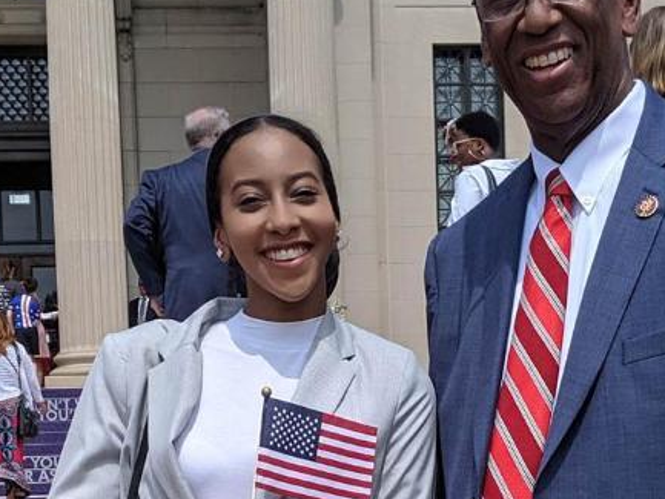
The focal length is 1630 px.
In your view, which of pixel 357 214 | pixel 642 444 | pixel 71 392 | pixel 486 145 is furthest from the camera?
pixel 357 214

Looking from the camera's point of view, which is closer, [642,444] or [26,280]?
[642,444]

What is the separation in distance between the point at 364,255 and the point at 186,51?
4995mm

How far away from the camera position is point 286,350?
343cm

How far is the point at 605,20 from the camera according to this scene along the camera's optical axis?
300cm

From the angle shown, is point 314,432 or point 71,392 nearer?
point 314,432

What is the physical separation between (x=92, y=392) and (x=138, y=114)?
23.8m

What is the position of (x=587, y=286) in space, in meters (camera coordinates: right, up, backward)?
(0.45, -0.06, -2.87)

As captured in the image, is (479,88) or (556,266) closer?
(556,266)

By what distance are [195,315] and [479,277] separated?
67cm

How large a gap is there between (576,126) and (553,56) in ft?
0.48

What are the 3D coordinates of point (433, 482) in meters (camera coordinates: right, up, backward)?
(0.20, -0.47, -3.28)

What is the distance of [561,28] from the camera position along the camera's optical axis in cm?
297

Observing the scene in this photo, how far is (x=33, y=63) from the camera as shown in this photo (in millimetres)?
27485

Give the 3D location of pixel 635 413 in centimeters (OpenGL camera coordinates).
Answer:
(51, -28, -274)

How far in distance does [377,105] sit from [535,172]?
21.9m

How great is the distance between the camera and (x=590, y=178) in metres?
3.03

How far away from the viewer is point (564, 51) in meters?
2.98

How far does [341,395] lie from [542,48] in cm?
84

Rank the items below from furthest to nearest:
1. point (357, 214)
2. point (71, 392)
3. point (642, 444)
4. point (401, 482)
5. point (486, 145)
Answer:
point (357, 214), point (71, 392), point (486, 145), point (401, 482), point (642, 444)

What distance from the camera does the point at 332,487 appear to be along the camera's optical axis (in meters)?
3.16

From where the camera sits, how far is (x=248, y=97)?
1063 inches

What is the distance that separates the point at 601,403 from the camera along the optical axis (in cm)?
279
